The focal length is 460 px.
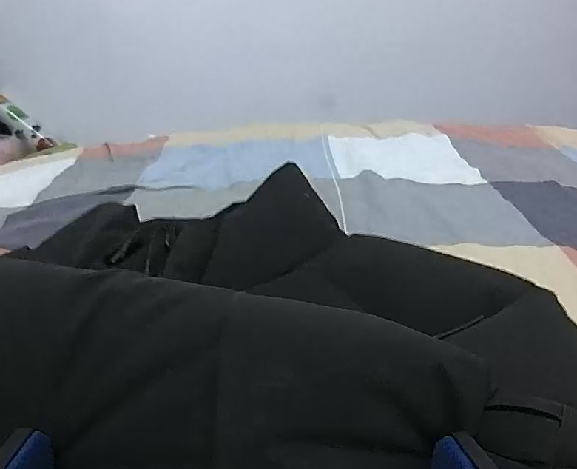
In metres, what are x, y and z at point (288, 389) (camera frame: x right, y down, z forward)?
(0.001, 0.040, 0.113)

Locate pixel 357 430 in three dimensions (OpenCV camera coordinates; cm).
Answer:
(1.9, 5.0, 11.1)

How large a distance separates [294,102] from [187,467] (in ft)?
5.303

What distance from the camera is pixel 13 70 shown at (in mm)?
1542

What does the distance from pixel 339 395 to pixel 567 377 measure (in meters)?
0.113

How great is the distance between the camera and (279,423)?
0.109m

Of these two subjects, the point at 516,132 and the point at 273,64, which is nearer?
the point at 516,132

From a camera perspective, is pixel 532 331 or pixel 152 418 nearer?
pixel 152 418

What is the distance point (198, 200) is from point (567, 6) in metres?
1.708

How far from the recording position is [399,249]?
246 millimetres

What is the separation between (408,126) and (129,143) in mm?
474

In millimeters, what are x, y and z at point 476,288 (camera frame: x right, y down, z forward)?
(95, 24, 214)

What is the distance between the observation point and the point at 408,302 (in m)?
0.213

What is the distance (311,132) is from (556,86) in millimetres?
1368

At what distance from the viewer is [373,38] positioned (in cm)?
150.5

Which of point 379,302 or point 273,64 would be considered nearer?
point 379,302

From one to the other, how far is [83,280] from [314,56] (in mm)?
1571

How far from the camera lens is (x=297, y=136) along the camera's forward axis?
27.51 inches

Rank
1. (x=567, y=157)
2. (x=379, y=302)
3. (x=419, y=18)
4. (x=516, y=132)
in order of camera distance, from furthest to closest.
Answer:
(x=419, y=18), (x=516, y=132), (x=567, y=157), (x=379, y=302)

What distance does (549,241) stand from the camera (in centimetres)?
36.6

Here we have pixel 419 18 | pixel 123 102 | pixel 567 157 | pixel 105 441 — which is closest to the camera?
pixel 105 441

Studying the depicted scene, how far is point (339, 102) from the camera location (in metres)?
1.619

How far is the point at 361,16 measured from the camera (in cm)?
147.5
